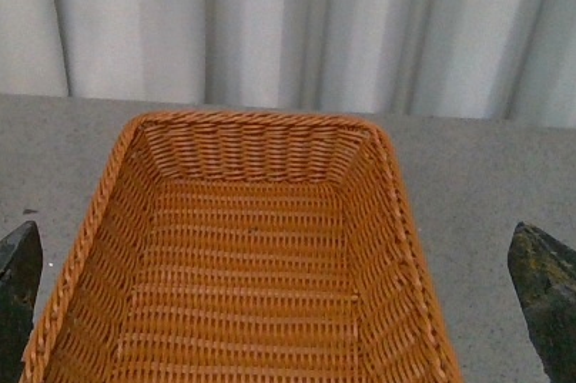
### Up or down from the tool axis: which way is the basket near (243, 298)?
down

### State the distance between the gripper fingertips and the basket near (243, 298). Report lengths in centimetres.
34.4cm

